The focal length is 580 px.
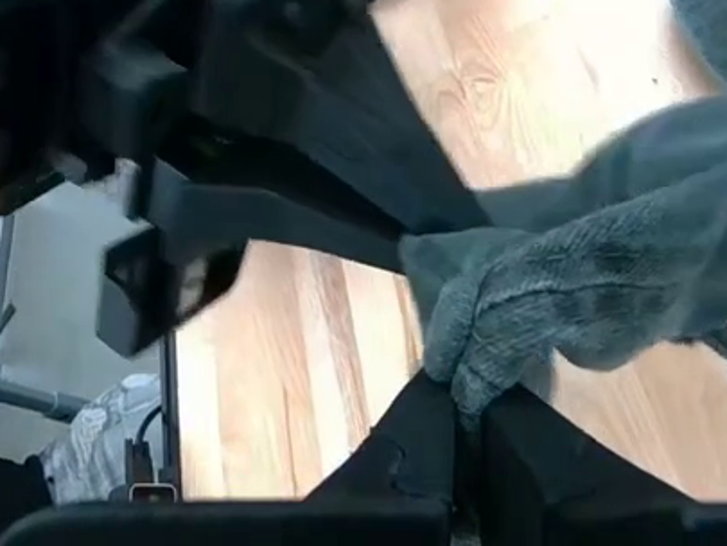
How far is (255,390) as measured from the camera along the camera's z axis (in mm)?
486

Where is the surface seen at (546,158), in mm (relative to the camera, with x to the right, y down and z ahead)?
(137, -85, 425)

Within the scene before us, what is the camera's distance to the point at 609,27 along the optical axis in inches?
17.17

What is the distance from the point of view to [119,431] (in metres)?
0.803

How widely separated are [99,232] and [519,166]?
2024 millimetres

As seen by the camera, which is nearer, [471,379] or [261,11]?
[471,379]

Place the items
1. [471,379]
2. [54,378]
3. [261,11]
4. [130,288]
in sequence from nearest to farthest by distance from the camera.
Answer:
[471,379], [261,11], [130,288], [54,378]

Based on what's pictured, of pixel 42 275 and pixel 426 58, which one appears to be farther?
pixel 42 275

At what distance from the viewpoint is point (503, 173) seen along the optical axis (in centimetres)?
43.9

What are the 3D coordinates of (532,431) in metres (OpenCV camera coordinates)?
(0.021, 0.020, 0.072)

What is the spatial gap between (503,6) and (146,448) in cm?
48.5

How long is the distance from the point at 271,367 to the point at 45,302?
6.557ft

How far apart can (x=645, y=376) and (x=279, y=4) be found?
0.318 m

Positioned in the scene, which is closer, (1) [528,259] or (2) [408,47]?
(1) [528,259]

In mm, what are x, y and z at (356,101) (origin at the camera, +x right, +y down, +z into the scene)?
(-1, -39, 133)

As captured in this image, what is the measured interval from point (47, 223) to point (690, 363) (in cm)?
248.5

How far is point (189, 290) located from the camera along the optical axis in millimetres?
196

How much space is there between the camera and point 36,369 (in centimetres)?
205.5

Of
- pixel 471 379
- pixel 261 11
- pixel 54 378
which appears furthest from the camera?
pixel 54 378

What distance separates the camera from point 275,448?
459 millimetres

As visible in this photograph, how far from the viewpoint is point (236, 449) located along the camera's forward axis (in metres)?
0.477

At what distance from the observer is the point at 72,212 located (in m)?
2.280

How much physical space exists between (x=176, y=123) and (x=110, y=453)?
775 mm
